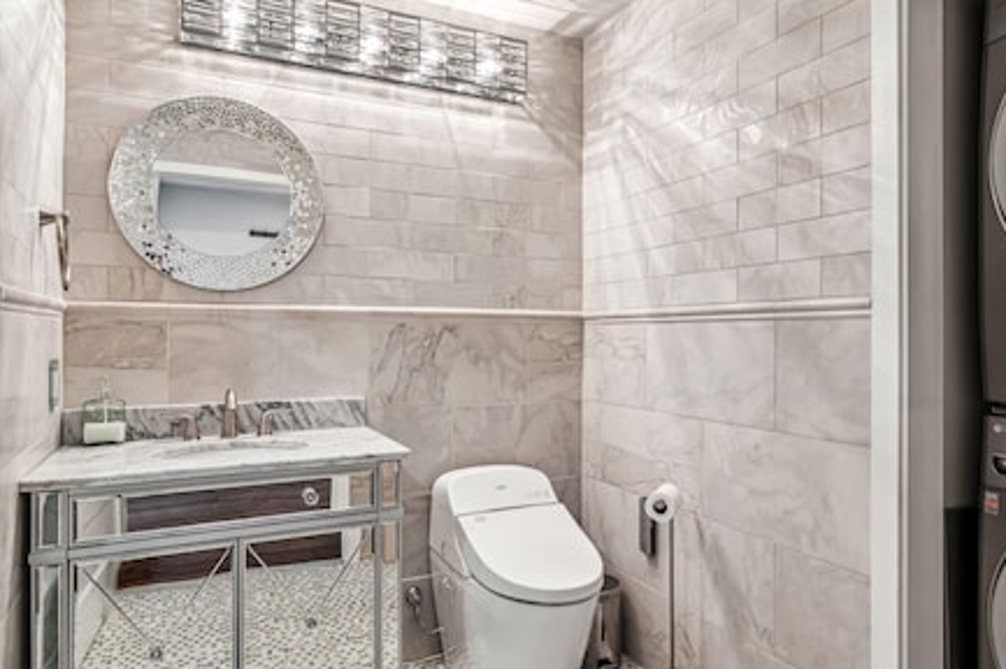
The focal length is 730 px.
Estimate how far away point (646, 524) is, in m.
2.551
